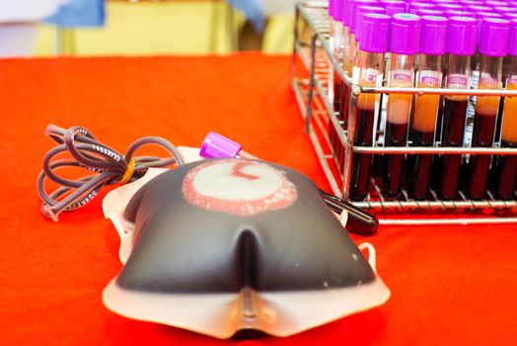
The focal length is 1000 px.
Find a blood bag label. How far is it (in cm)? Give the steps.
Pixel: (238, 187)
Edges: (183, 184), (296, 191)
Size in pixels = √((296 − 183)² + (191 − 184)²) = 113 px
True size ≈ 5.5 cm
Depth = focal length × true size ÷ size in pixels = 1000 × 5.5 ÷ 113 = 48.7 cm
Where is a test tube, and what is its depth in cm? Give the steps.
Pixel: (366, 100)
Edges: (356, 199), (376, 15)
Size in pixels = √((376 − 356)² + (199 − 15)²) = 185 px
True size ≈ 10.7 cm
Depth = focal length × true size ÷ size in pixels = 1000 × 10.7 ÷ 185 = 57.8 cm
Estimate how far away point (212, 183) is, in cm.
48.7
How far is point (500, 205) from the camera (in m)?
0.593
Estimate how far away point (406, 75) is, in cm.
57.0
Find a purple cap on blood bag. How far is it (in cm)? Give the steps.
Pixel: (219, 146)
Edges: (201, 145), (241, 147)
Size in pixels = √((241 − 201)² + (147 − 145)²) = 40 px
True size ≈ 2.3 cm
Depth = focal length × true size ÷ size in pixels = 1000 × 2.3 ÷ 40 = 57.5 cm
